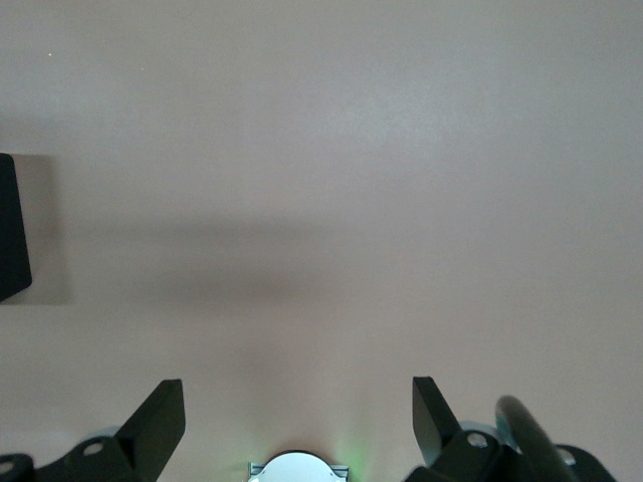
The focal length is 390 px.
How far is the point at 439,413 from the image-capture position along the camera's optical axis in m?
0.12

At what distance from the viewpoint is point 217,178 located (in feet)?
2.04

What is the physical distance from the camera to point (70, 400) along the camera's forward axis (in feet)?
2.32

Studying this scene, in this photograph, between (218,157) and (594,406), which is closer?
(218,157)

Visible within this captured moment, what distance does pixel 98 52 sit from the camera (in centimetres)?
58.7

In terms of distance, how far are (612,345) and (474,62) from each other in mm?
536

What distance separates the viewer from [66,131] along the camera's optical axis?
24.05 inches

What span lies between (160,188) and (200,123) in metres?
0.12

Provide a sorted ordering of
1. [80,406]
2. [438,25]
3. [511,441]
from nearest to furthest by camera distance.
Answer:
[511,441], [438,25], [80,406]

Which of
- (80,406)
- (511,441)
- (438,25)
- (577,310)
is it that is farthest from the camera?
(80,406)

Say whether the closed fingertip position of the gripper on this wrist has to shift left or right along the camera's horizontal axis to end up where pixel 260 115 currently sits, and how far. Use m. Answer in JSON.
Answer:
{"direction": "left", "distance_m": 0.088}

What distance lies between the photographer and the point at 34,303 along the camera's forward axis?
26.42 inches

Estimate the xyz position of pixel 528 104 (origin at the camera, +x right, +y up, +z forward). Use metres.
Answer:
(0.316, 0.212, 0.594)

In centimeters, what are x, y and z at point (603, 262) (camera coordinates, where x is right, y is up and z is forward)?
(46.5, -3.3, 64.1)

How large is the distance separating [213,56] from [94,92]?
195 mm

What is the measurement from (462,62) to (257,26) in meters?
0.31

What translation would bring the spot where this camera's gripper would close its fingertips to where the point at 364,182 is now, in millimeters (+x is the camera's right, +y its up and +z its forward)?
(75, 156, 457)

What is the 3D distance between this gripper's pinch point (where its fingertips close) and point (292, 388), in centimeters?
57.1

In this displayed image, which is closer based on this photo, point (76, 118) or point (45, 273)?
point (76, 118)

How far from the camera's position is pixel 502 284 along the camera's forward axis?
0.65 metres

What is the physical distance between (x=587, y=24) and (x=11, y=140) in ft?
2.96

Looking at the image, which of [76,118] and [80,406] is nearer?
[76,118]

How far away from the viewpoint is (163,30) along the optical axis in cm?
58.0

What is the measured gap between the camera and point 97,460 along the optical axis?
0.324 feet

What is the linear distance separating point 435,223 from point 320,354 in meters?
0.30

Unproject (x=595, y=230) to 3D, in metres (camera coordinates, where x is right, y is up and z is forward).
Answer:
(0.444, 0.020, 0.631)

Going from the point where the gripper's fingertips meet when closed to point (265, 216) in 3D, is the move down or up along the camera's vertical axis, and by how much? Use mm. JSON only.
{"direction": "up", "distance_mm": 102}
